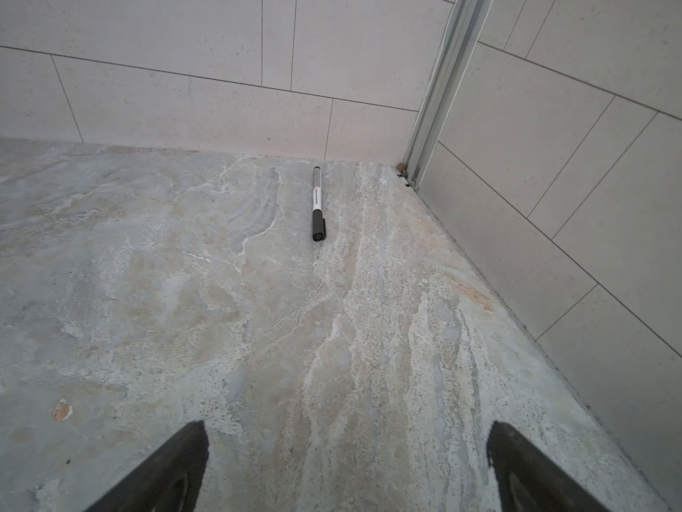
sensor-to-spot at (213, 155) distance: 15.3 inches
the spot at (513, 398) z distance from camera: 8.0 inches
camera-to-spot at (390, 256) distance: 11.7 inches
